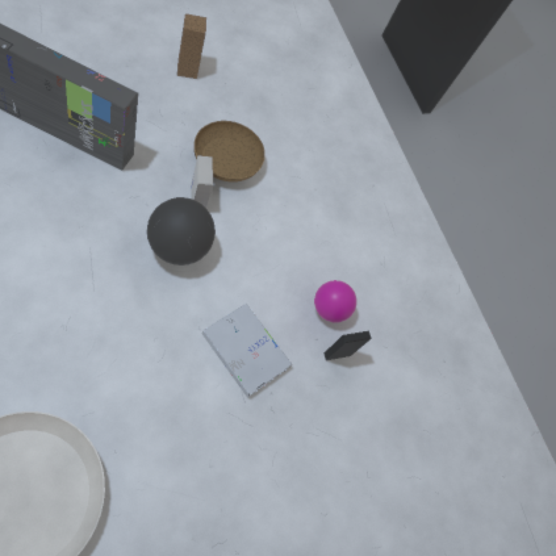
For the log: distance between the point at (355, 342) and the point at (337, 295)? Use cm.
5.3 centimeters.

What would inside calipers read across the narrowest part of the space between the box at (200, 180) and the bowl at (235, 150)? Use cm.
0.5 centimeters.

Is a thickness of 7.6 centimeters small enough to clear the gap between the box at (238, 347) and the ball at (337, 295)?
Nope.

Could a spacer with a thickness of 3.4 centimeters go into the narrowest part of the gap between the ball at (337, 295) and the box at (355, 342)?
Nope.

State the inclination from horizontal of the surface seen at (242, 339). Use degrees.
0 degrees.

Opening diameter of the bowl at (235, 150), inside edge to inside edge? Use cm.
7.8 centimeters.

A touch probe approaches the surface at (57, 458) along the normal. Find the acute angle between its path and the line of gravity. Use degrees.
0 degrees.

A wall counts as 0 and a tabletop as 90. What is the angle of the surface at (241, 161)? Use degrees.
90 degrees.

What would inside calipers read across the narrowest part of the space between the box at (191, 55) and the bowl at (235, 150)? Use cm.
8.4 centimeters.

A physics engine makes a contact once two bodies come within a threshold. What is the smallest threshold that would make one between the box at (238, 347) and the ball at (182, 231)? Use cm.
6.0 centimeters.

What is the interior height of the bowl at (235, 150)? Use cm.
1.7 centimeters.

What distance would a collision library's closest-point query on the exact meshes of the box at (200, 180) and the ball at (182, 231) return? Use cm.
1.4 centimeters.

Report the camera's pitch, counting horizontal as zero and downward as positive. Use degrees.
60 degrees.

